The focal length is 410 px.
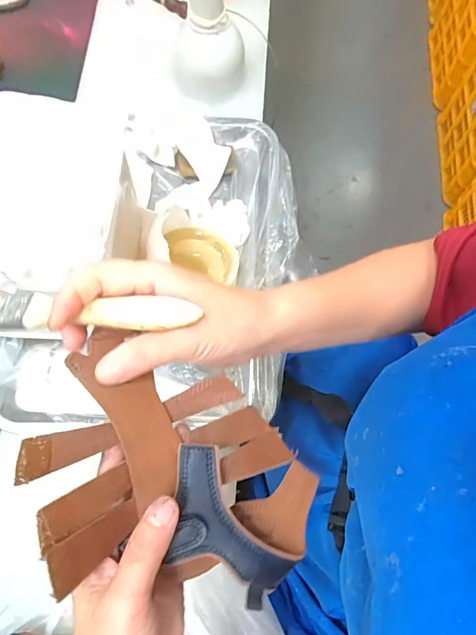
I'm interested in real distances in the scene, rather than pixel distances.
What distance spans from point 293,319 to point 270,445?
0.271 feet

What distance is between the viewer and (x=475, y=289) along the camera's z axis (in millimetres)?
277

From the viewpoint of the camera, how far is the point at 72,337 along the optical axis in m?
0.24

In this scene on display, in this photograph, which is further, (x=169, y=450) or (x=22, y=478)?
(x=169, y=450)

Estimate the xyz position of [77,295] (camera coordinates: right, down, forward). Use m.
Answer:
(-0.087, -0.009, 0.227)

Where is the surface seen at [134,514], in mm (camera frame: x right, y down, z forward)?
(-58, 111, 218)

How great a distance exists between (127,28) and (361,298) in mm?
574

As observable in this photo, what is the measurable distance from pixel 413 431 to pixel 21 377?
1.165 ft

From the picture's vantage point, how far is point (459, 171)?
1.46 meters

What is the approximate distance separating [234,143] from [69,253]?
0.928ft

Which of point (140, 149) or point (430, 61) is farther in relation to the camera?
point (430, 61)

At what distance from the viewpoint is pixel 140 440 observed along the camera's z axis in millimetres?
228

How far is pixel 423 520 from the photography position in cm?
18.4

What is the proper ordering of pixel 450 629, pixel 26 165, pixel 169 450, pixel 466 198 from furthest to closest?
pixel 466 198
pixel 26 165
pixel 169 450
pixel 450 629

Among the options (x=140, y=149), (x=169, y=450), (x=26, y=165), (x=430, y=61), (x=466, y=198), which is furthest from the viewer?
(x=430, y=61)

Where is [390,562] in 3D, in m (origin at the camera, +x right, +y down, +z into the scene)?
(0.073, 0.118, 0.182)

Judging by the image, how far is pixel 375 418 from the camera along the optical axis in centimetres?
24.5

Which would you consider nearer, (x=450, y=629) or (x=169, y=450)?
(x=450, y=629)

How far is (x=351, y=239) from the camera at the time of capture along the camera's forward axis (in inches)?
54.54

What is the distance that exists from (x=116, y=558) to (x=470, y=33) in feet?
6.04

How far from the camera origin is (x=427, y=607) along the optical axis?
161 mm

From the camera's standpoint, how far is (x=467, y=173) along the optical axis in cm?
141.5

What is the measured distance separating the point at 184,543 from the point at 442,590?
12.5 centimetres
